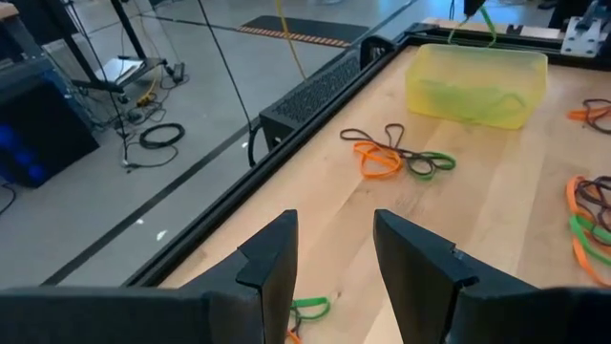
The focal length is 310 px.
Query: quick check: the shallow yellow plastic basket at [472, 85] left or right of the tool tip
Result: right
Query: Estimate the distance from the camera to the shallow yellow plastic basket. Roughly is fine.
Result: about 431 millimetres
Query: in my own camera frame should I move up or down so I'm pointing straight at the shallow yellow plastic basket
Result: up
